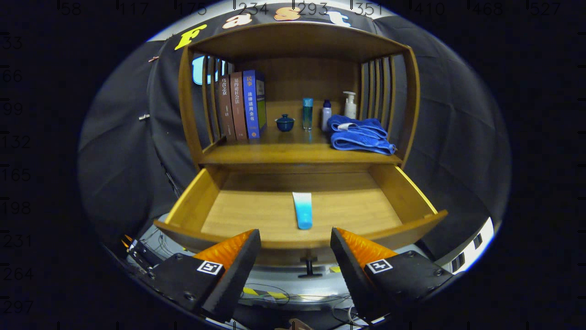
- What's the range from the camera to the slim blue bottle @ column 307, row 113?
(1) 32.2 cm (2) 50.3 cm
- 2
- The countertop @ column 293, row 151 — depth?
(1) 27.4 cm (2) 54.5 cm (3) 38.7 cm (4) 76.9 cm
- 3
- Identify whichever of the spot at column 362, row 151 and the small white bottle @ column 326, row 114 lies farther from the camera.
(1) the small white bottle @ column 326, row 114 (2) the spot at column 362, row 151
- 1
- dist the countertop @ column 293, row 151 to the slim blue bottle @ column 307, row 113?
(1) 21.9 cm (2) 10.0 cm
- 1
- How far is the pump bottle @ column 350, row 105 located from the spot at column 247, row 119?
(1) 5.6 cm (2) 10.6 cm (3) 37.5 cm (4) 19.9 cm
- 3
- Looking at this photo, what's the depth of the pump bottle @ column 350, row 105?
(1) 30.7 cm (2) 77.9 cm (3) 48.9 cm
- 3
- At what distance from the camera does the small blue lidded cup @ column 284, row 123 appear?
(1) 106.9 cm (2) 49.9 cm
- 2
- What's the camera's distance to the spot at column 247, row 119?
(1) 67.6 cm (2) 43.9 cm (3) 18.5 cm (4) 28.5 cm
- 2
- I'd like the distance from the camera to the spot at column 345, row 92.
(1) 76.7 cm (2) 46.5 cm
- 2
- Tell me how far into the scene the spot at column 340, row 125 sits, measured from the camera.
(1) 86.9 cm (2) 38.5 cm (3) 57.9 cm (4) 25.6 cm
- 2
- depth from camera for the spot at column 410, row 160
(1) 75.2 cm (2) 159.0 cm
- 1
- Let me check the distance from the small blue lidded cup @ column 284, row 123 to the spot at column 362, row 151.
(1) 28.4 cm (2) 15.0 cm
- 1
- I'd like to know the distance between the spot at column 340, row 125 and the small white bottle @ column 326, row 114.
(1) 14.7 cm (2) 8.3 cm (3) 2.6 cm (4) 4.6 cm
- 1
